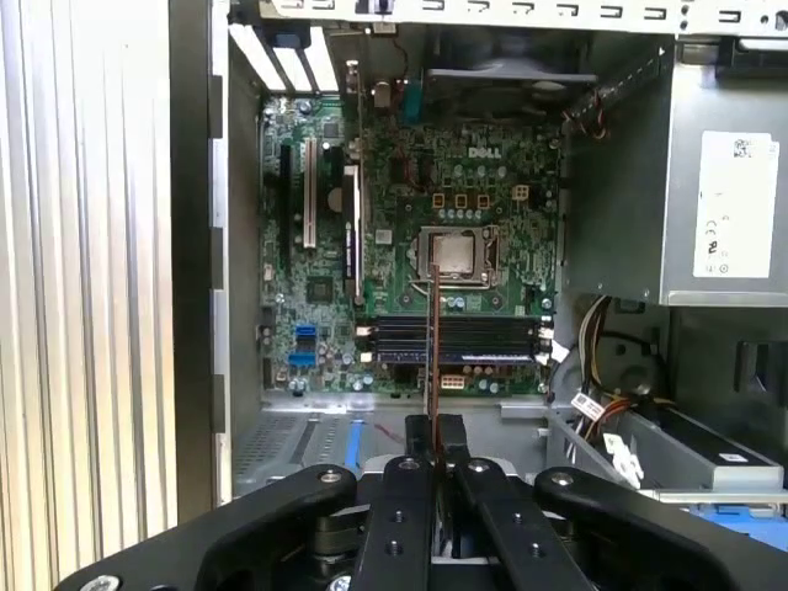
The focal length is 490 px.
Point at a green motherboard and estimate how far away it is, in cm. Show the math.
Location: (461, 197)
Endpoints: (262, 245), (556, 250)
Span in pixels = √((556 - 262)² + (250 - 245)²) = 294 px
Actual span ≈ 24.5 cm
Distance from the camera = focal length · actual span / span in pixels = 490 · 24.5 / 294 = 40.8 cm
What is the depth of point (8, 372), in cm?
42.5
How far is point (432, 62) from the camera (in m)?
0.27
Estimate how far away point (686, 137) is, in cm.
26.0
